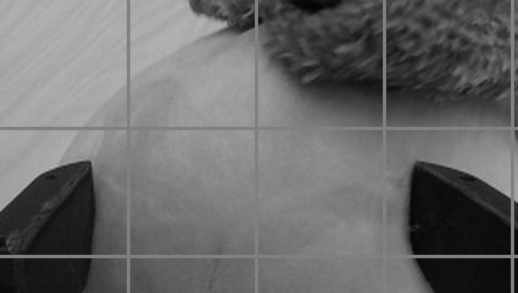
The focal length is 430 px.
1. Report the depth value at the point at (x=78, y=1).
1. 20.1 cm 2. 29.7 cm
2
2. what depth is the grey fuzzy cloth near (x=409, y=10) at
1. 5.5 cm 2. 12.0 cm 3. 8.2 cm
3
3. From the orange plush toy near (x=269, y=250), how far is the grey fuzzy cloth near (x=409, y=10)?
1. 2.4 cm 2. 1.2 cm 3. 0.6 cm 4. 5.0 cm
4
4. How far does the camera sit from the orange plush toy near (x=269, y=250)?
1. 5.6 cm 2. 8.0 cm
2
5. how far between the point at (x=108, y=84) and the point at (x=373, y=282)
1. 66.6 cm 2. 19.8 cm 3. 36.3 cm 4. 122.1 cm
2
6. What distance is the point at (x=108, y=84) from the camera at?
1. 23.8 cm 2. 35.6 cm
1
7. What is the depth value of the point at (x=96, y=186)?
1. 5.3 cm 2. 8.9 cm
2
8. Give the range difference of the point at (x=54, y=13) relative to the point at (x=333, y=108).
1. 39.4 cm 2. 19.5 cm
2
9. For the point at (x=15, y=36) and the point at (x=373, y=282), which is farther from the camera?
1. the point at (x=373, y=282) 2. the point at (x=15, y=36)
2
